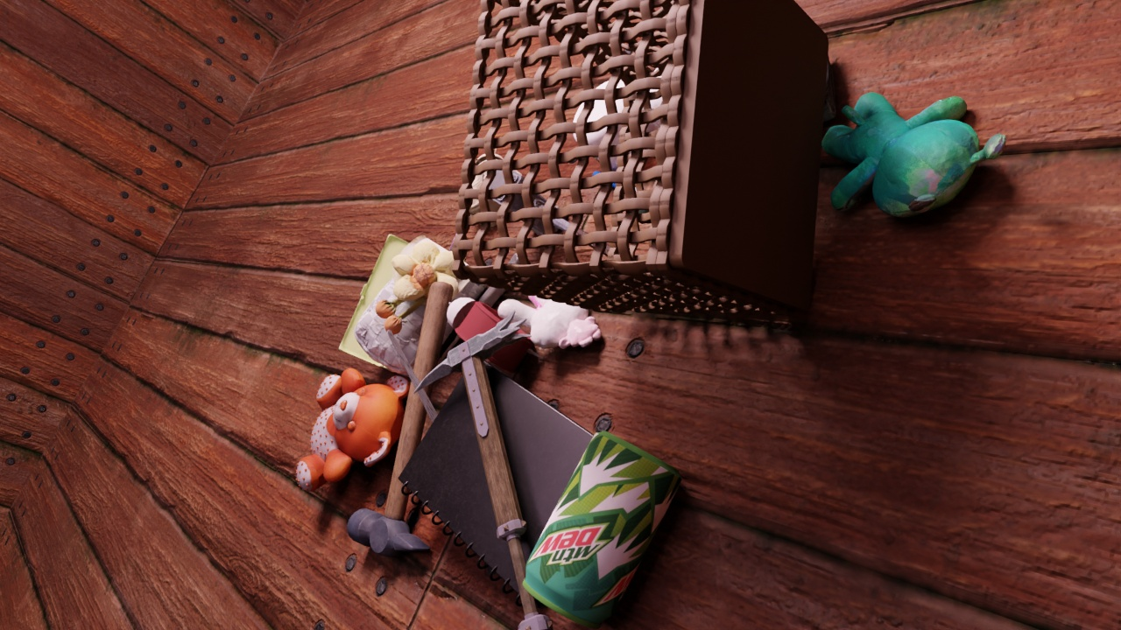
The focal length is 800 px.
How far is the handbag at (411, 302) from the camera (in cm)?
102.7
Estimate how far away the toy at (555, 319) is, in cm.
87.7
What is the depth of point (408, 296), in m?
1.103
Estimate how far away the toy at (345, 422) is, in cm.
104.4
